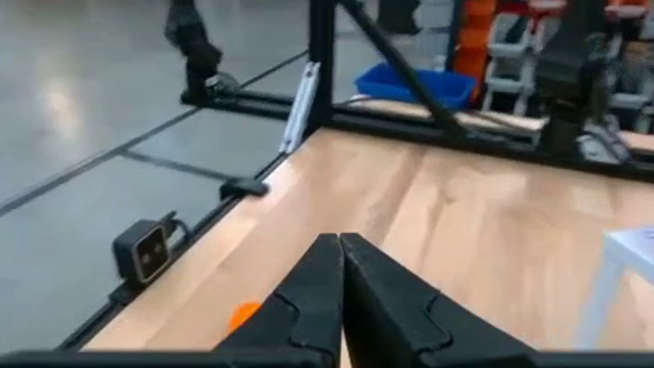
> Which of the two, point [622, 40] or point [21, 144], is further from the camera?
point [21, 144]
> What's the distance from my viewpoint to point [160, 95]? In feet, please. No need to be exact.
11
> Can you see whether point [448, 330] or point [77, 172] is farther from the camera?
point [77, 172]
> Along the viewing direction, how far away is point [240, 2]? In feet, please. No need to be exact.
18
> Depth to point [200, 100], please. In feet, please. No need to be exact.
3
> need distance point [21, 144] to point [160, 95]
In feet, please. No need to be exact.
3
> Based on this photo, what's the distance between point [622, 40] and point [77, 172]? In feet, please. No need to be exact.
8
